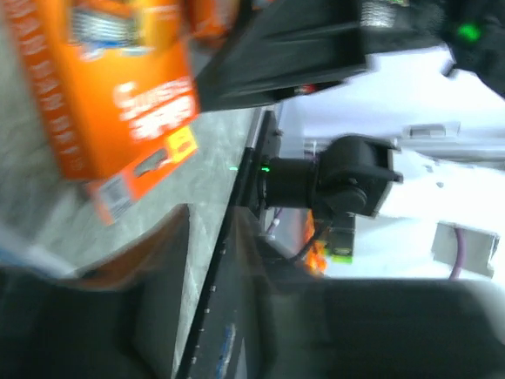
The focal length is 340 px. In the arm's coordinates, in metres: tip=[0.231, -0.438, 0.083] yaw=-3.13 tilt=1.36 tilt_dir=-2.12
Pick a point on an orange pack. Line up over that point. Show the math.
Orange pack: at (96, 23)
Where the gripper would land: (117, 210)
Error right in the image ≈ -0.029 m
Error up in the image ≈ 0.080 m
Image right, in the arm's axes = (cos(yaw), sin(yaw)) = (cos(-3.13), sin(-3.13)) = (-1.000, -0.012)
Image up, in the arm's axes = (-sin(yaw), cos(yaw)) = (0.012, -1.000)
Move = error right · image right + error up · image up = -0.029 · (-1.000, -0.012) + 0.080 · (0.012, -1.000) = (0.030, -0.080) m
Goal = tip + move = (0.231, -0.438) + (0.030, -0.080) = (0.261, -0.518) m
Distance to move = √(0.030² + (-0.080)²) = 0.085 m
Lined up before moving (within 0.02 m)? 0.085 ≥ 0.02, so no
